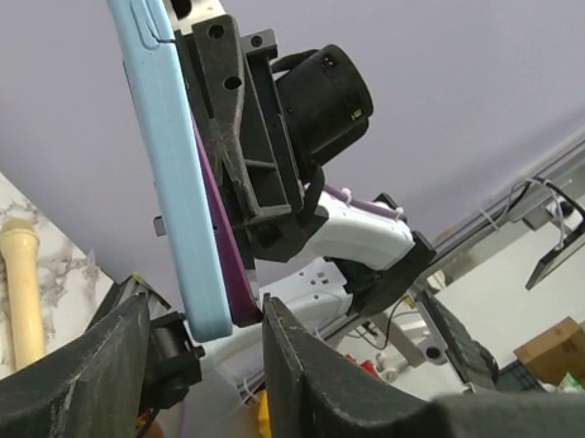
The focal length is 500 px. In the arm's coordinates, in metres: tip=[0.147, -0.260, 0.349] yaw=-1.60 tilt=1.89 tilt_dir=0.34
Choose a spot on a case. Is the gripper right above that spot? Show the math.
Case: at (171, 153)
Going straight down, the gripper lands at: (203, 310)
Gap right in the picture ≈ -0.041 m
Gap up in the picture ≈ -0.006 m, ignoring height (the point only appears above the landing spot because of the viewpoint)
Picture right, in the arm's axes = (cos(yaw), sin(yaw)) = (cos(-1.60), sin(-1.60)) = (-0.029, -1.000)
Picture up, in the arm's axes = (-sin(yaw), cos(yaw)) = (1.000, -0.029)
Move = gap right × picture right + gap up × picture up = -0.041 × (-0.029, -1.000) + (-0.006) × (1.000, -0.029) = (-0.005, 0.041) m
Target = tip + move = (0.147, -0.260) + (-0.005, 0.041) = (0.142, -0.219) m
Length of the move = √((-0.005)² + 0.041²) = 0.041 m
Lined up (within 0.02 m)? 0.041 ≥ 0.02, so no
